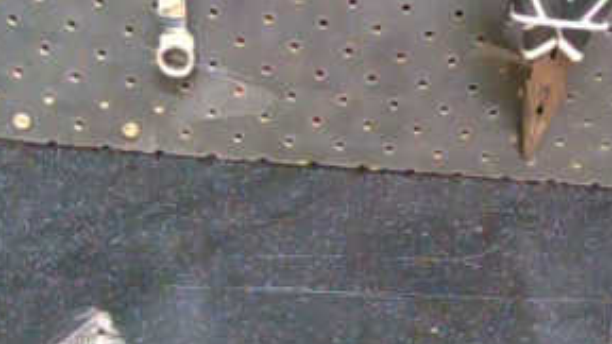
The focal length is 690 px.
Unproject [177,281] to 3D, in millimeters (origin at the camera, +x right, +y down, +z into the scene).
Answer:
(-53, 46, 319)

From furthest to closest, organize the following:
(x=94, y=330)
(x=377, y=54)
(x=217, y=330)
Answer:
(x=377, y=54), (x=217, y=330), (x=94, y=330)

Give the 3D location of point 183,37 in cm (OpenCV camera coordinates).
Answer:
(-5.8, -6.7, 34.9)

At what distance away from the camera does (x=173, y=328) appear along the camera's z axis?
29.9cm

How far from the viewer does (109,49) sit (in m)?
0.358

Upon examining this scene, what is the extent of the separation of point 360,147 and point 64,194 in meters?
0.146

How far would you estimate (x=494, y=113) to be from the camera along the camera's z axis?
0.357 meters

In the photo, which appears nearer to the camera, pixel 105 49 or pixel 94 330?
pixel 94 330

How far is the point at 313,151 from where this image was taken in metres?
0.379

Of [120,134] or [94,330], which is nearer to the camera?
[94,330]

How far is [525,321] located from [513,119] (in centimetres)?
11.0

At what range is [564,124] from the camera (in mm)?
357

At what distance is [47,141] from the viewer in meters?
0.388

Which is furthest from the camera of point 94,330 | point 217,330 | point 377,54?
point 377,54

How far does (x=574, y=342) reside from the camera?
0.963 ft

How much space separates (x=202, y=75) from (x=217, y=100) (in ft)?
0.051

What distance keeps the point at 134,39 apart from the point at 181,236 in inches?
3.93

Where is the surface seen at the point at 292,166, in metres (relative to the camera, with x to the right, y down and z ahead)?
(-0.006, -0.003, 0.382)

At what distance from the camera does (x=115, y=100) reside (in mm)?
372

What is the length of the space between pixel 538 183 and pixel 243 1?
0.189 metres

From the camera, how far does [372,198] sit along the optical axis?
14.31 inches

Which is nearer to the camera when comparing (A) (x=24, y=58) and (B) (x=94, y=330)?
(B) (x=94, y=330)

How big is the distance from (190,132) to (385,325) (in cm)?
15.0
